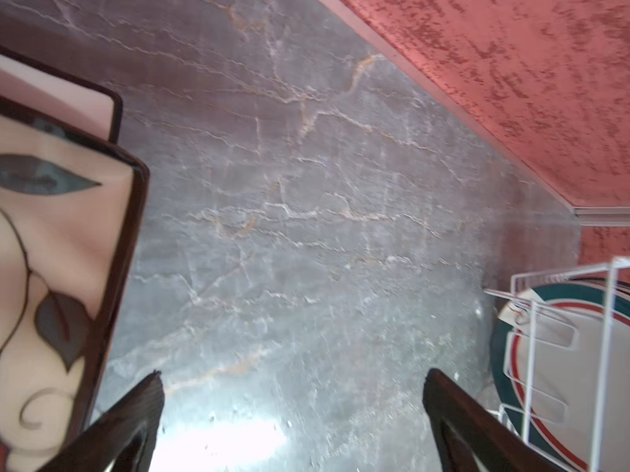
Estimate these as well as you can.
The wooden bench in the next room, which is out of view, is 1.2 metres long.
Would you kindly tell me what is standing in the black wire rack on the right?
The wire rack is actually white, and it holds round dishware with a dark green rim.
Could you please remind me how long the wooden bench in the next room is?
The wooden bench in the next room is 1.2 metres long.
For this photo, is the surface at [405, 54] or the square plate at [0, 266] closer to the camera?
the square plate at [0, 266]
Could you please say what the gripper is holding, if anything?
The gripper doesn't appear to be holding anything, as there is only the countertop visible between its fingers.
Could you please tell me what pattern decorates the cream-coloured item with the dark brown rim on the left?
leaves and curling stems
